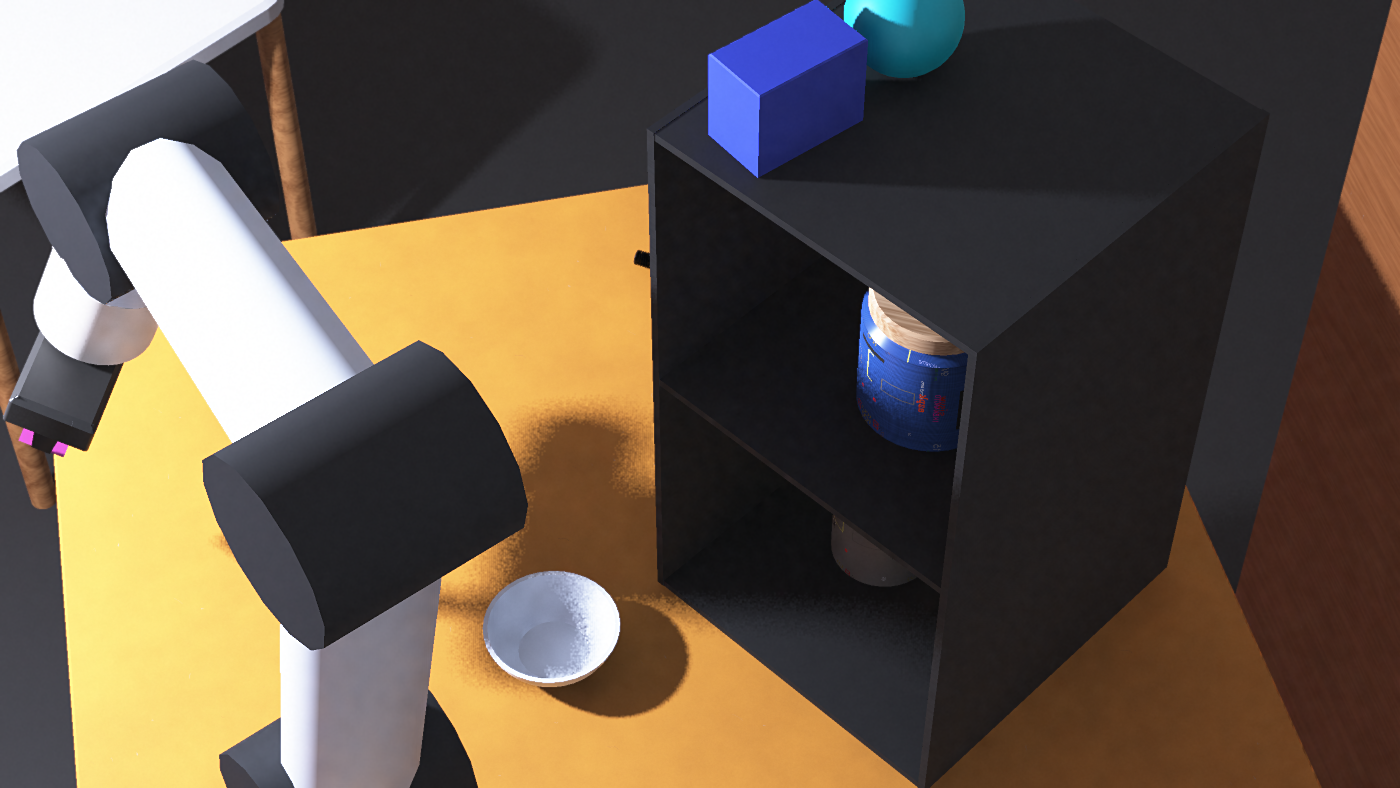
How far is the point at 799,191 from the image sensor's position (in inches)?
53.15

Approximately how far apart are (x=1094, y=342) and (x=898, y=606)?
0.346 metres

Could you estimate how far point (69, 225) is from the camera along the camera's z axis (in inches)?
55.86

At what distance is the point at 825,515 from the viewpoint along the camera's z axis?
5.650 ft

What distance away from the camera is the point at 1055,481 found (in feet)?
4.772

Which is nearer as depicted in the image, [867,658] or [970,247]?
[970,247]

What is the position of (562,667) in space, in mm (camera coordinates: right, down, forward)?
(-89, 178, 1642)

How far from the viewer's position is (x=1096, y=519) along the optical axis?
5.060 ft

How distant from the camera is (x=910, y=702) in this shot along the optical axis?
162.2cm

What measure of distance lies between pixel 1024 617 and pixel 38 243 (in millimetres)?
1707

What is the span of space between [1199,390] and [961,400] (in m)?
0.184

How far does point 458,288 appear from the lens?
1870 millimetres

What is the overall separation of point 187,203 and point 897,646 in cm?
57.3

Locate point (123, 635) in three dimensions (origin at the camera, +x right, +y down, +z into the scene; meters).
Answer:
(-0.380, 0.159, 1.664)

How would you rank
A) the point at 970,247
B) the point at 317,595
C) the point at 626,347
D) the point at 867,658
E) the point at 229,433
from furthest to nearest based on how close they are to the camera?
1. the point at 626,347
2. the point at 867,658
3. the point at 970,247
4. the point at 229,433
5. the point at 317,595

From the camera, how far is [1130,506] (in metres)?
1.576

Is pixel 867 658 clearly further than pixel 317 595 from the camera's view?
Yes
